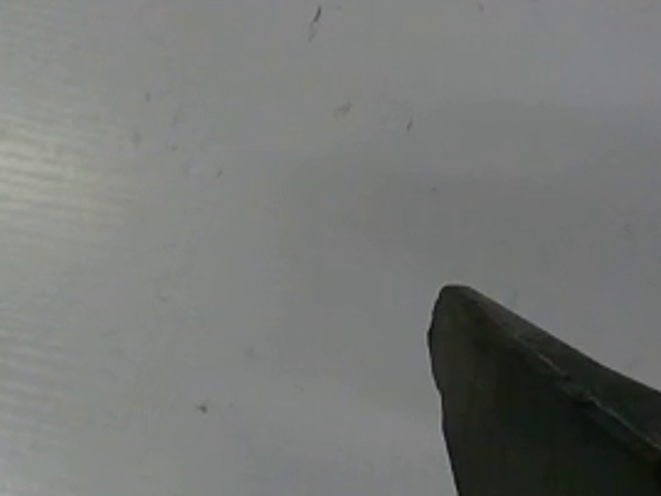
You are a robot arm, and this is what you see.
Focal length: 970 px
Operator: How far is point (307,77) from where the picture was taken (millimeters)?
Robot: 299mm
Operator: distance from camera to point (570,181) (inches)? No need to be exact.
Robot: 12in
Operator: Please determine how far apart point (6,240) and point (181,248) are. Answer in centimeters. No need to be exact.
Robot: 6cm
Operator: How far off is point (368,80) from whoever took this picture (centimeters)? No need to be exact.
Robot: 30cm
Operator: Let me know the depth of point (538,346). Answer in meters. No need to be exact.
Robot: 0.12m
